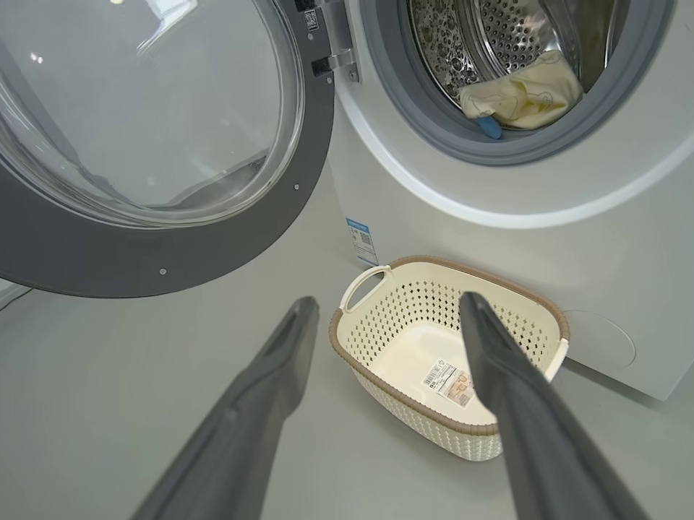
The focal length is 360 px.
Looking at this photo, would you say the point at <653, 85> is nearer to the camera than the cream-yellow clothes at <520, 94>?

Yes.

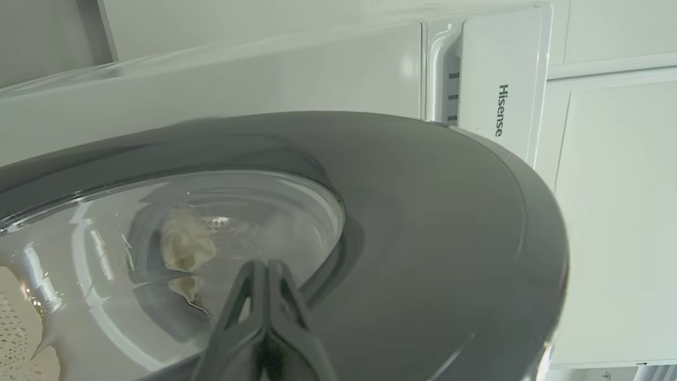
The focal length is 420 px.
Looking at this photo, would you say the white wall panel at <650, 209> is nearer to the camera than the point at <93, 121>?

No.

